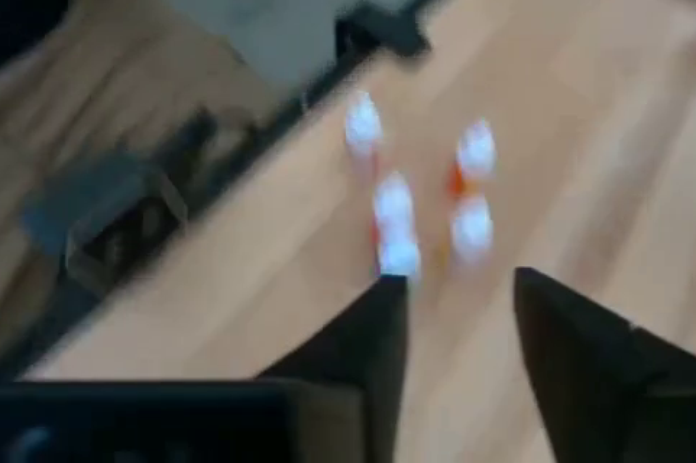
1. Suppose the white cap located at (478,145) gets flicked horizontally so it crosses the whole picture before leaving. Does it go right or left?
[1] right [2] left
[2]
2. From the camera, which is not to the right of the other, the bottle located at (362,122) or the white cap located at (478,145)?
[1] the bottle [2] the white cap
[1]
